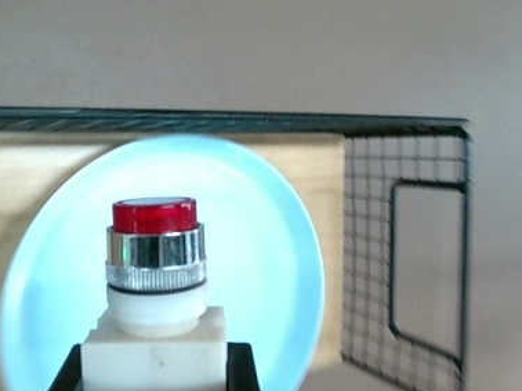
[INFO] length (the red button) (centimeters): 2.3
